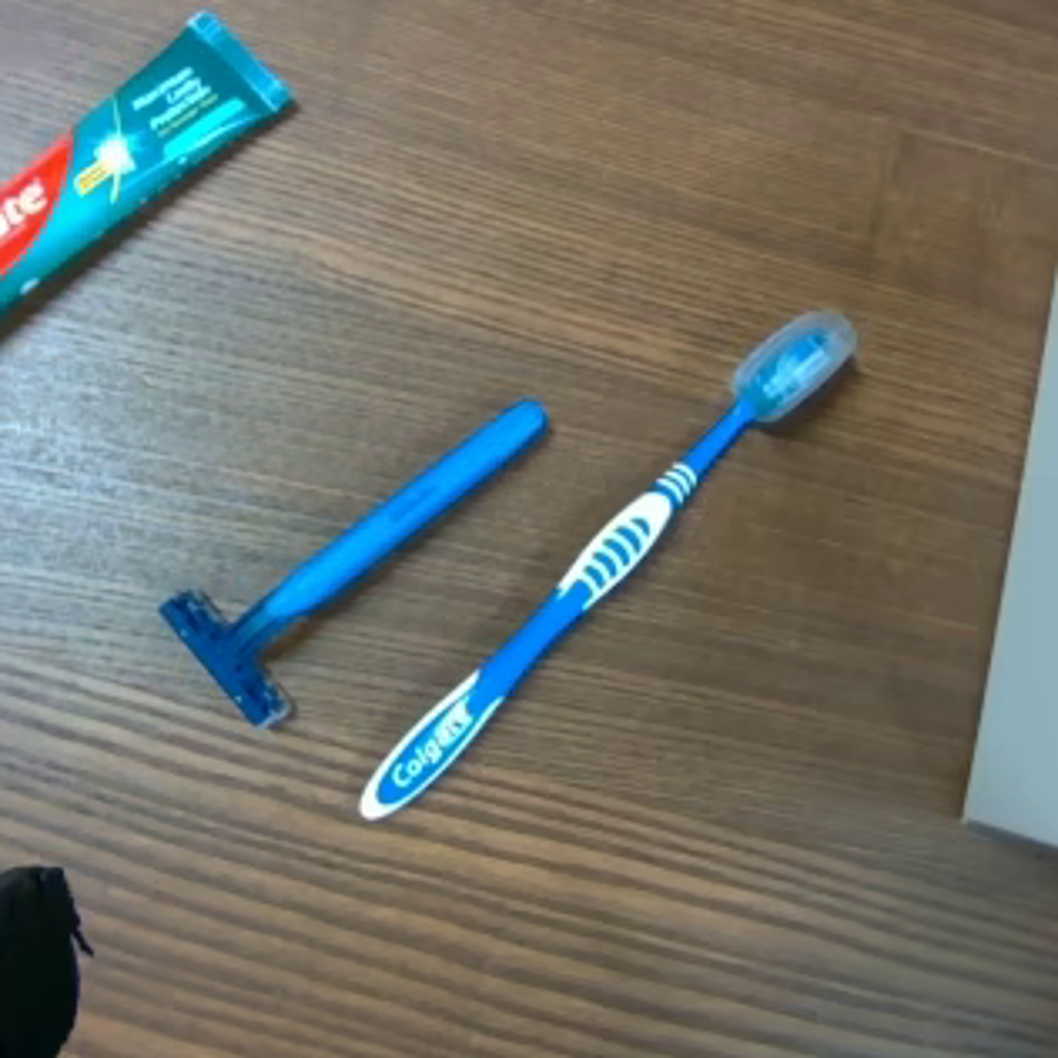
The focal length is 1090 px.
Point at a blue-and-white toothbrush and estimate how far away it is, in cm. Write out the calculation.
Location: (808, 349)
Edge pixels: (359, 806), (838, 319)
Size in the image = √((838 - 359)² + (806 - 319)²) = 683 px
Actual size ≈ 18.6 cm
Distance = focal length · actual size / size in the image = 1090 · 18.6 / 683 = 29.7 cm
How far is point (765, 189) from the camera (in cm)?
32.9
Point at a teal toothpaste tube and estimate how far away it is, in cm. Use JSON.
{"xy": [205, 95], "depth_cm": 29.6}
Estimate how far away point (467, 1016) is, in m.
0.288
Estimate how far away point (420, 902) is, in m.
0.290
